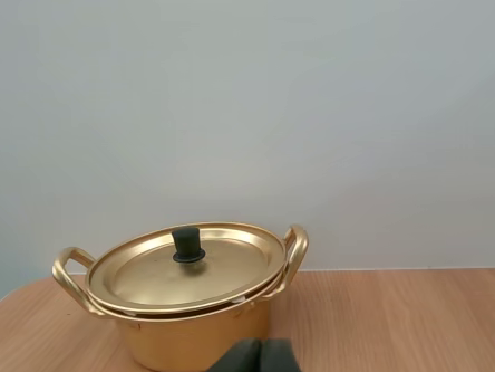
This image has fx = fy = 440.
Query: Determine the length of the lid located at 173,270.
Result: ~6.3 inches
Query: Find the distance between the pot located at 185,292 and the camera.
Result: ~12.8 inches
